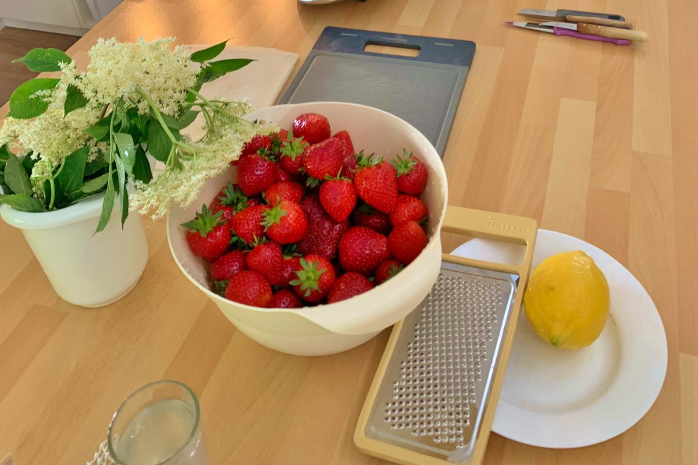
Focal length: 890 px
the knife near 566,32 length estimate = 165 mm
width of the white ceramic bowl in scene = 219 mm
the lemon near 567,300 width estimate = 74 mm
